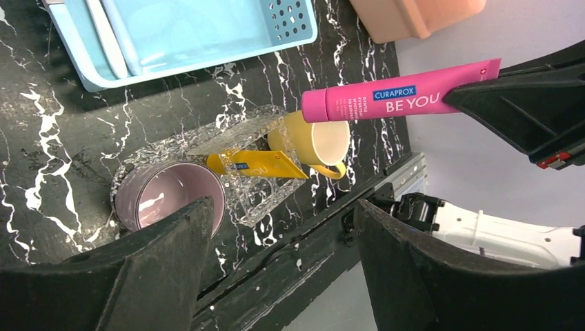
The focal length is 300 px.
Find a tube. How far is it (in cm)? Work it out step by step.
Pixel: (405, 96)
Edges: (399, 77), (406, 114)
Span in pixels = sqrt((406 - 399)**2 + (114 - 77)**2) = 38 px
Real span ~ 3.0 cm
Depth = focal length * real span / span in pixels = 300 * 3.0 / 38 = 23.7 cm
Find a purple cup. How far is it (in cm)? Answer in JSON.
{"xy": [161, 186], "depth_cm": 33.8}
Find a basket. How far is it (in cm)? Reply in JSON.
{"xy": [192, 34], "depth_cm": 37.3}
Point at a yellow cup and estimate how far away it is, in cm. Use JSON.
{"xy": [319, 139], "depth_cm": 41.1}
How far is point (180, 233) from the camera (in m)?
0.104
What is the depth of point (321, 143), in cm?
41.2
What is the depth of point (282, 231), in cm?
48.8
